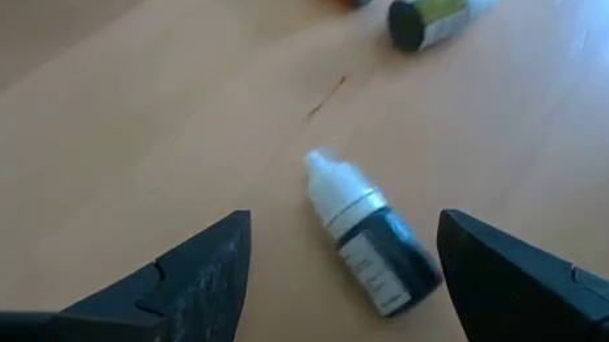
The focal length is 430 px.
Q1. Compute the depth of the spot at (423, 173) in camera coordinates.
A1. I'd estimate 13.6 cm.

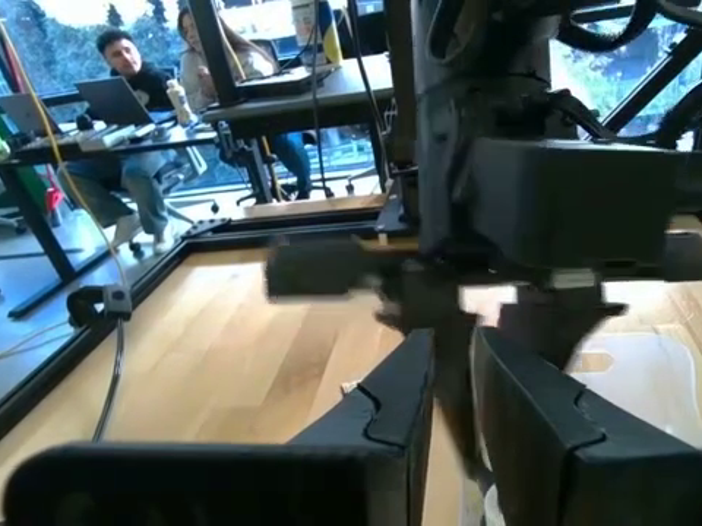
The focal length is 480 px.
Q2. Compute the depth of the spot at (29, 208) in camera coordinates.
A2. I'd estimate 290.5 cm.

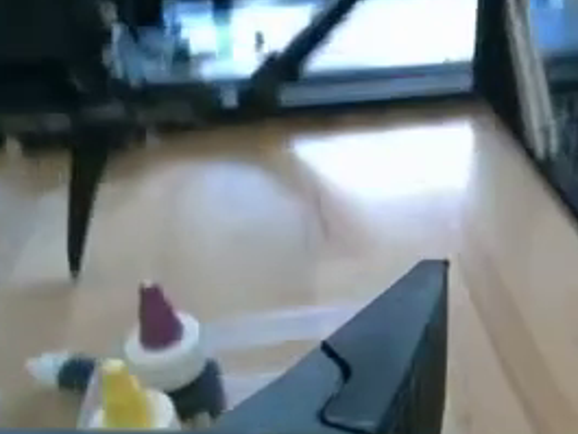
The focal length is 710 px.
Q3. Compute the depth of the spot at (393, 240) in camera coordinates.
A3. I'd estimate 48.2 cm.

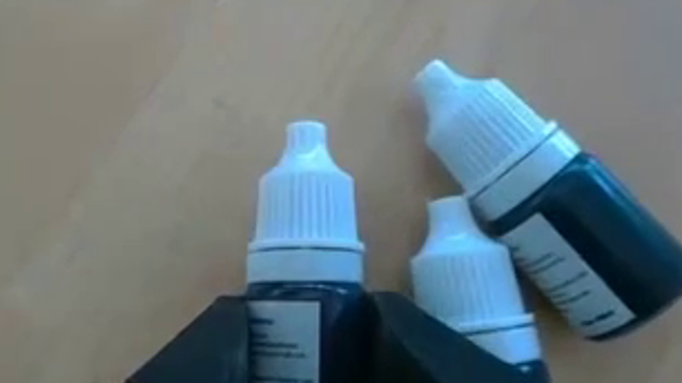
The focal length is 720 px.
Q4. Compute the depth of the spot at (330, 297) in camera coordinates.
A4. I'd estimate 10.1 cm.

